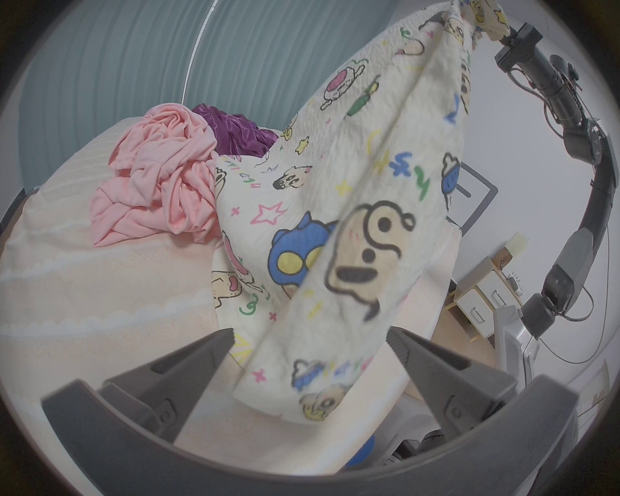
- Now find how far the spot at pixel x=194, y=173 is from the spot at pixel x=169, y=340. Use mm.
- Somewhere around 163 mm.
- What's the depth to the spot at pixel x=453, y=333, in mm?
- The depth is 829 mm.
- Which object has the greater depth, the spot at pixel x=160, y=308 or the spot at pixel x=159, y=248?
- It would be the spot at pixel x=159, y=248.
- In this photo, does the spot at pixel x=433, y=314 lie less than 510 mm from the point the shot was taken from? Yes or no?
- Yes.
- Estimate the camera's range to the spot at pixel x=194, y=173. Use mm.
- 151 mm or so.
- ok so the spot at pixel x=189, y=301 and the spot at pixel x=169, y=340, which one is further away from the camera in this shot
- The spot at pixel x=189, y=301 is further away.
